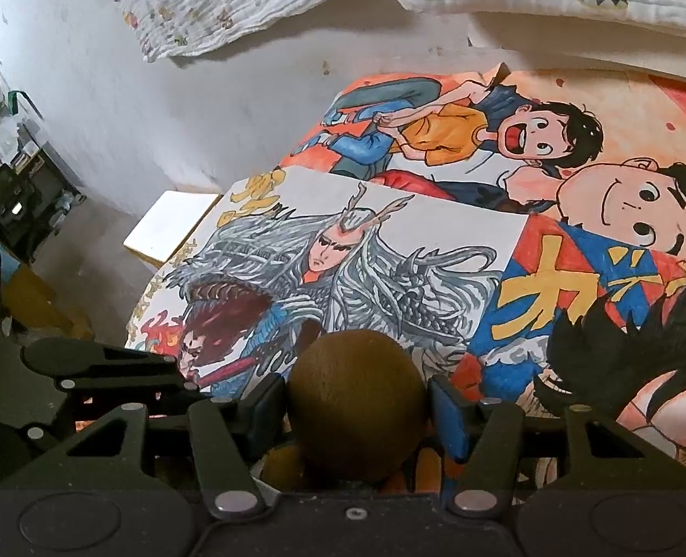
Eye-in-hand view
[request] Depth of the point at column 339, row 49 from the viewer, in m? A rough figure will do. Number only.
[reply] 0.39
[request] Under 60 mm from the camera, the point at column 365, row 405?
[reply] nope
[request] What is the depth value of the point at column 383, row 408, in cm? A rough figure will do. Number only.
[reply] 13
